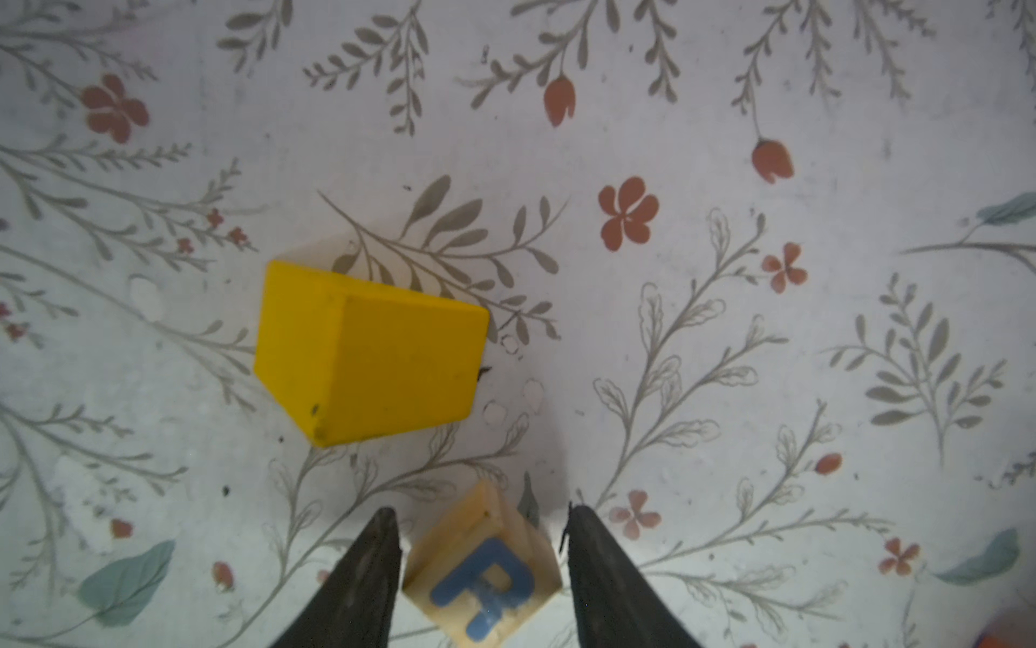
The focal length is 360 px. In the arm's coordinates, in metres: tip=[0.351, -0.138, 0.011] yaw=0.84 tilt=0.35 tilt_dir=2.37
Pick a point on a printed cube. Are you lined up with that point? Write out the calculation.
Printed cube: at (484, 566)
Spot straight below the gripper: (485, 530)
Gap right in the picture ≈ -0.001 m
Gap up in the picture ≈ 0.001 m
Picture right, in the arm's axes = (cos(yaw), sin(yaw)) = (cos(0.84), sin(0.84)) = (0.667, 0.745)
Picture up, in the arm's axes = (-sin(yaw), cos(yaw)) = (-0.745, 0.667)
Move = gap right × picture right + gap up × picture up = -0.001 × (0.667, 0.745) + 0.001 × (-0.745, 0.667) = (-0.001, 0.000) m
Goal = tip + move = (0.351, -0.138) + (-0.001, 0.000) = (0.350, -0.138) m
Length of the move = √((-0.001)² + 0.000²) = 0.001 m
Lined up (within 0.02 m)? 0.001 < 0.02, so yes
